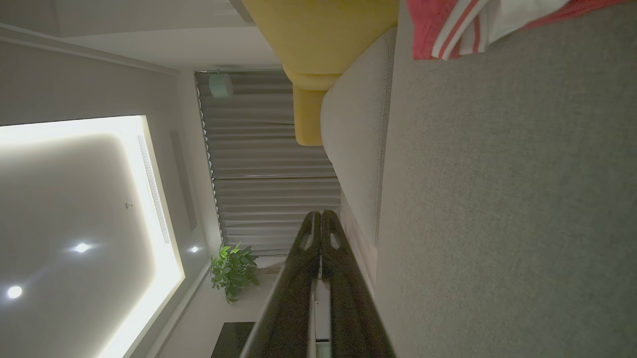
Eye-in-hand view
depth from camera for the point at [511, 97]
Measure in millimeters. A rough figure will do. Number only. 144
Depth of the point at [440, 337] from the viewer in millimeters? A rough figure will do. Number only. 223
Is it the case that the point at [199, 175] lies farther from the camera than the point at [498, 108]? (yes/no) yes
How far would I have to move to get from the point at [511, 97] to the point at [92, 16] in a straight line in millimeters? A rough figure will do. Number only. 2367
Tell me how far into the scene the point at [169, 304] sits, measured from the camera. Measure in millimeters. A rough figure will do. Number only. 3124
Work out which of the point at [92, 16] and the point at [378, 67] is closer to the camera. point at [378, 67]
